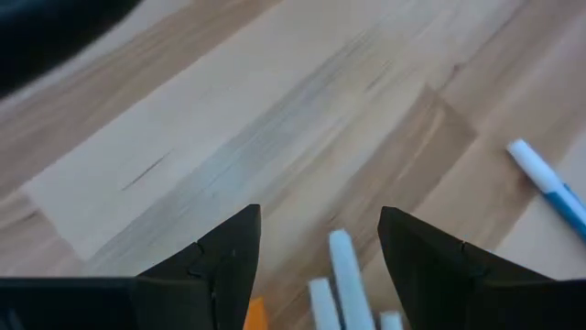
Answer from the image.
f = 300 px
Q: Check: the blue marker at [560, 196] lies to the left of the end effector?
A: Nope
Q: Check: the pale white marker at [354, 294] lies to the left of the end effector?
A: Nope
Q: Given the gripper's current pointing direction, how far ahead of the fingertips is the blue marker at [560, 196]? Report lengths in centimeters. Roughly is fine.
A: 4 centimeters
